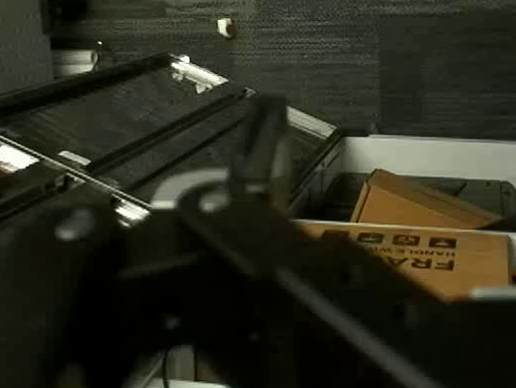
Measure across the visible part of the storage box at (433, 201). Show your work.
Actual size ≈ 19.0 cm
Edges: (360, 195), (476, 206)
Size in the image = √((476 - 360)² + (206 - 195)²) = 117 px
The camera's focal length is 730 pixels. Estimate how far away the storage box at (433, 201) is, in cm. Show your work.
Depth = focal length · actual size / size in the image = 730 · 19.0 / 117 = 118.5 cm
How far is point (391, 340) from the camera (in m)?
0.08
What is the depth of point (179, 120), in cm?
117.2
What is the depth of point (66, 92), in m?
1.10
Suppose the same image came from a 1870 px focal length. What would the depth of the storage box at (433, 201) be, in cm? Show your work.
Depth = focal length · actual size / size in the image = 1870 · 19.0 / 117 = 303.7 cm
